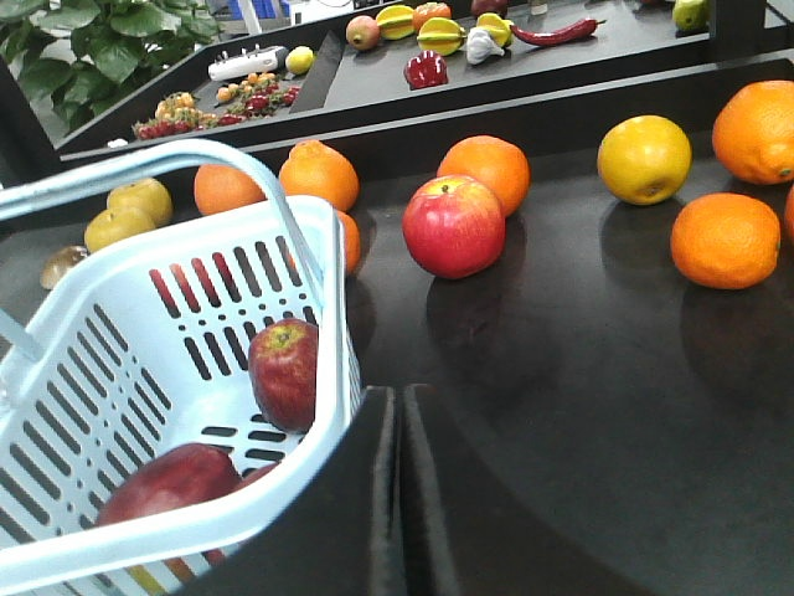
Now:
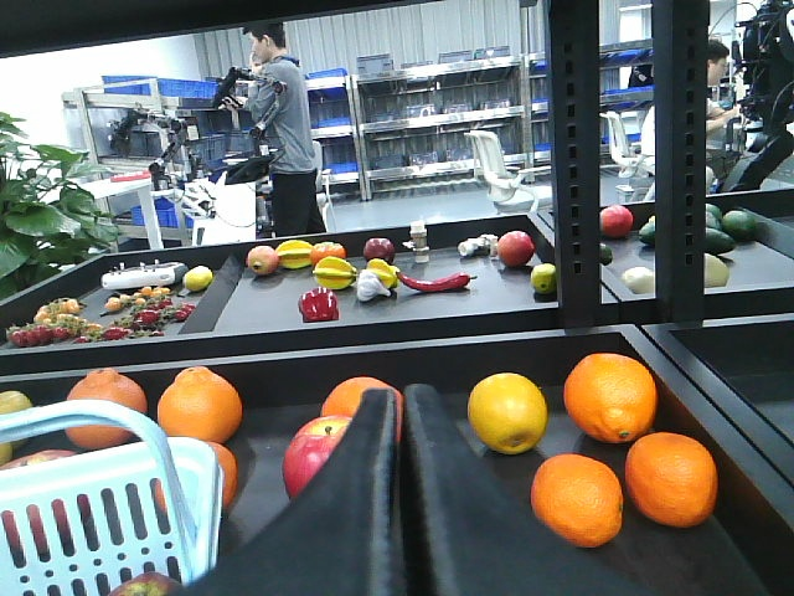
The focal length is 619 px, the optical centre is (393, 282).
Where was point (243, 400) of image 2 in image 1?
[359, 173]
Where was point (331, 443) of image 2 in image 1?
[449, 201]
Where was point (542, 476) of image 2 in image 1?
[685, 218]
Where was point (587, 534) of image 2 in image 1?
[735, 275]
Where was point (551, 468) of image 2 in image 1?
[696, 209]
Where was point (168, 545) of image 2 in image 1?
[302, 296]
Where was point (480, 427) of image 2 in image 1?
[612, 178]
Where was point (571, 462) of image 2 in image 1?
[721, 201]
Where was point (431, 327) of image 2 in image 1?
[552, 79]
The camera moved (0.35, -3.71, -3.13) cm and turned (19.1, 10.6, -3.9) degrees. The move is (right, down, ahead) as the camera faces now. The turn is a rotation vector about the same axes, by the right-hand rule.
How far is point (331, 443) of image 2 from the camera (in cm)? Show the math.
Match in image 1: (449, 201)
Lens distortion: small
With the camera's turn undone = (449, 201) rotated by (-19.1, -10.6, 3.9) degrees = (331, 410)
Parallax in y = 410 - 443 = -33 px
Pixels from centre = 410 - 282 = 128 px
Depth = (focal length × move down - pixels from centre × move ahead) / parallax = (619 × (-3.71) - 128 × (-3.13)) / (-33) = (-2296.49 - (-400.64)) / (-33) = -1895.85 / (-33) = 57.4 cm
